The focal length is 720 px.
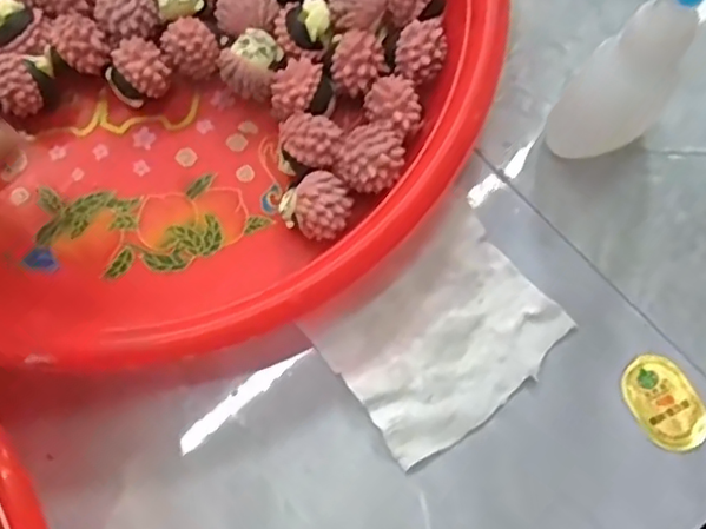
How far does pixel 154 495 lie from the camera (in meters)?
0.208

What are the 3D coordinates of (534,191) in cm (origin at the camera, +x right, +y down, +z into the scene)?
(5.8, -2.3, 23.2)

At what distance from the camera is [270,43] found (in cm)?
22.6

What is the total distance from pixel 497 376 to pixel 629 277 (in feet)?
0.172

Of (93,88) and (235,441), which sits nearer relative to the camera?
(235,441)

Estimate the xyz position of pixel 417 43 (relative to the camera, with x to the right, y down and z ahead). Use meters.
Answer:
(0.020, -0.069, 0.225)

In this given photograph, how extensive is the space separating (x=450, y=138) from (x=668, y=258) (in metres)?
0.080

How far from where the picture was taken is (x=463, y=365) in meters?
0.216

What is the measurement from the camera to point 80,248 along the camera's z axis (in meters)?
0.225

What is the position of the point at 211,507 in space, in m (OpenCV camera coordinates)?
(-0.041, 0.070, 0.207)

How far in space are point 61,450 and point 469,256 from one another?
13.7 cm

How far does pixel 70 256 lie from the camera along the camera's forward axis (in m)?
0.223

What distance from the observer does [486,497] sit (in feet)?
0.684

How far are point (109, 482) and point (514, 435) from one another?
12.0cm

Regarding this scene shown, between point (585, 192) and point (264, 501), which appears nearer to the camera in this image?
point (264, 501)

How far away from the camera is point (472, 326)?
0.722 ft

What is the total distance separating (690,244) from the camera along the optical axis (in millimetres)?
228

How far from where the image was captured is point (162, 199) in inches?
9.10

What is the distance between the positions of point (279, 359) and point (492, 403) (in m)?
0.064

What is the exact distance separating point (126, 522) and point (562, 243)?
0.156 m

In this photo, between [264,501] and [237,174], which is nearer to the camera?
[264,501]
